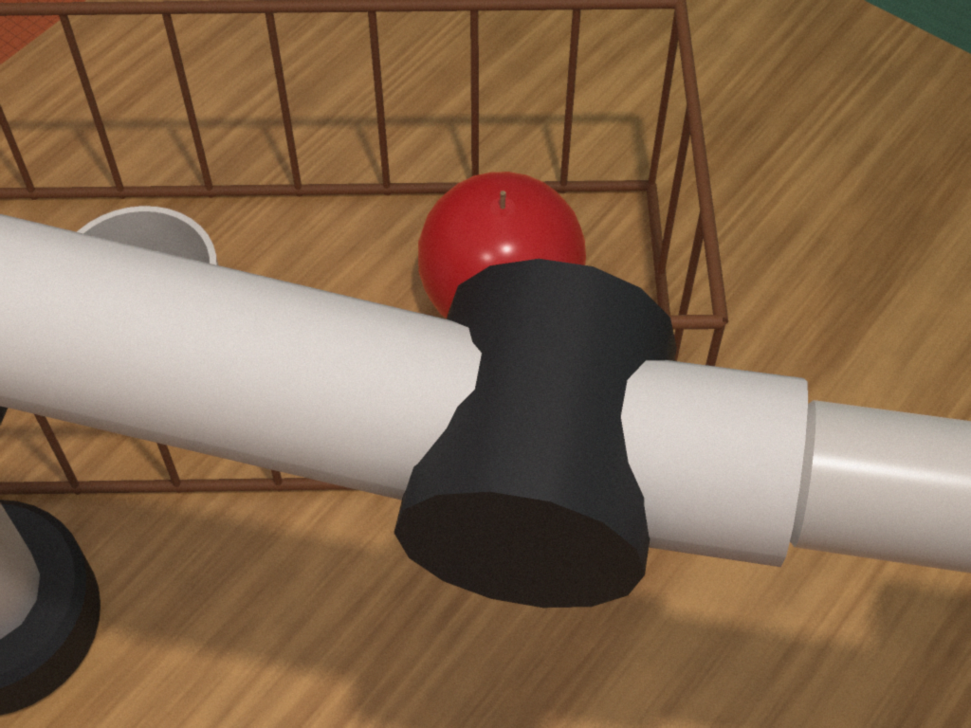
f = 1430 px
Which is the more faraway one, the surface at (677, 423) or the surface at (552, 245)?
the surface at (552, 245)

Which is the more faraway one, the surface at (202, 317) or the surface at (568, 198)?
the surface at (568, 198)

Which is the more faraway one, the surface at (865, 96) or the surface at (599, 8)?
the surface at (865, 96)

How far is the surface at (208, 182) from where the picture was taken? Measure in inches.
29.5 inches

